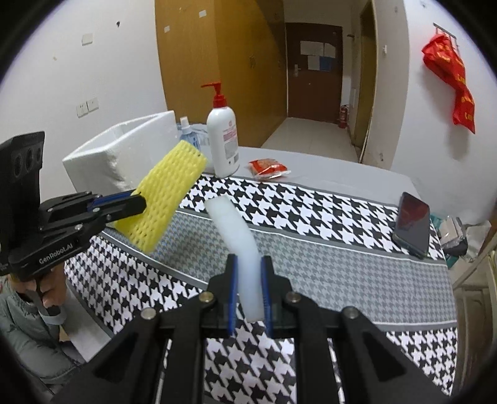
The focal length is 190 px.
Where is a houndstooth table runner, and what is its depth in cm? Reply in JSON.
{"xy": [249, 366], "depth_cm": 14.1}
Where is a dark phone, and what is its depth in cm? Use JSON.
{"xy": [411, 233], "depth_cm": 22.6}
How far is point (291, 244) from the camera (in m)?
0.255
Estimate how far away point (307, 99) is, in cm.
304.5
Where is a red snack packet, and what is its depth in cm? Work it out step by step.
Position in the image: (266, 168)
Edge pixels: (250, 170), (285, 166)
Size in pixels = √((285 − 250)² + (170 − 166)²) = 35 px
Real size ≈ 7.2 cm
Distance = focal length × real size ÷ size in pixels = 190 × 7.2 ÷ 35 = 39.1 cm
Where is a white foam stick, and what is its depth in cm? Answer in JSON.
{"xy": [232, 226], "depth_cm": 13.4}
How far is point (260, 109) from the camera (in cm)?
201.6
